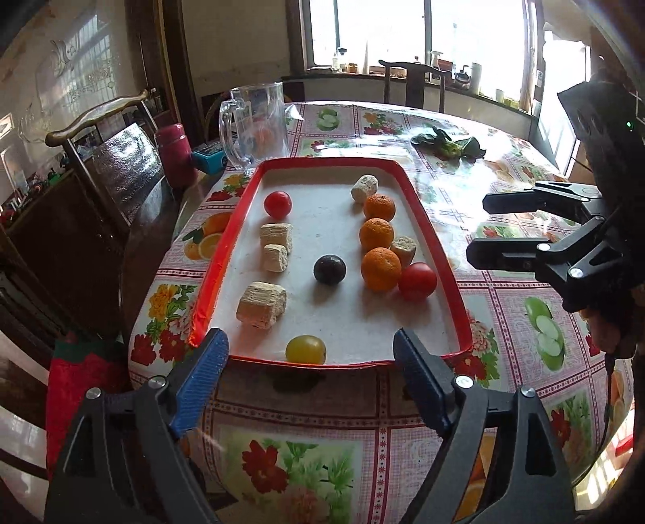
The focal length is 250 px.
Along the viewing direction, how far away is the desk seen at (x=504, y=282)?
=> 21 centimeters
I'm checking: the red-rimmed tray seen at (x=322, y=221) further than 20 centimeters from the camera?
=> yes
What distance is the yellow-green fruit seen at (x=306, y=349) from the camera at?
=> 16 centimeters
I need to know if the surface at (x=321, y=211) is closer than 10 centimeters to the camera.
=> no
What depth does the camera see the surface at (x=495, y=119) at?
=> 117 centimeters
